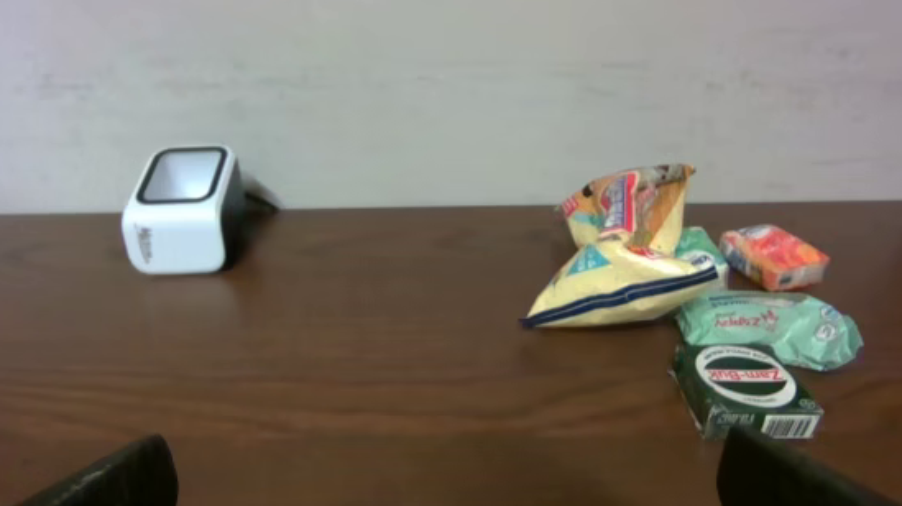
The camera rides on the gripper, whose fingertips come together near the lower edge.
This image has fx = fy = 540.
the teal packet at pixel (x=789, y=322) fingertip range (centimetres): 36.5
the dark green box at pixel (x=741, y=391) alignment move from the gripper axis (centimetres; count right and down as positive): 17.6, 11.2
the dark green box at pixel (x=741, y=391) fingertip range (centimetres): 27.9
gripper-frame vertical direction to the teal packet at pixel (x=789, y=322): down
